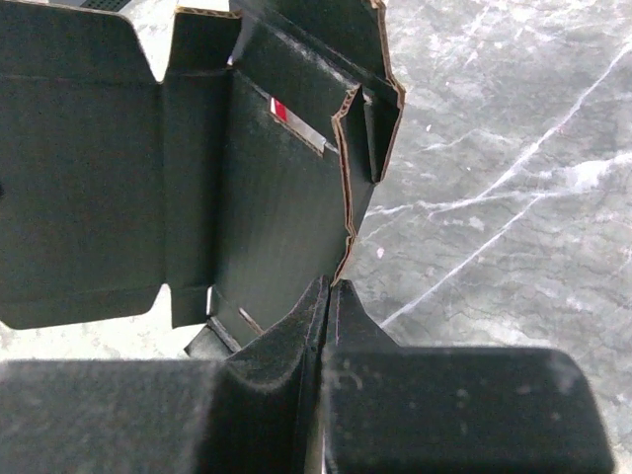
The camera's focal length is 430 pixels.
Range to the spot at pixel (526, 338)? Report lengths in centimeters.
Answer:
roughly 19.2 centimeters
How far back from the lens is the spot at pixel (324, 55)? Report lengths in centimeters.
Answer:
roughly 12.1 centimeters
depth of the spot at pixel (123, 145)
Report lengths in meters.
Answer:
roughly 0.166 meters
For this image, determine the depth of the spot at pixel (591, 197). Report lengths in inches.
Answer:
roughly 7.4 inches
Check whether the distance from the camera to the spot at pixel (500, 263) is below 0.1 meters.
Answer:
nope
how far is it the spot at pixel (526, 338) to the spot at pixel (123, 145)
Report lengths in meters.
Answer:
roughly 0.191 meters
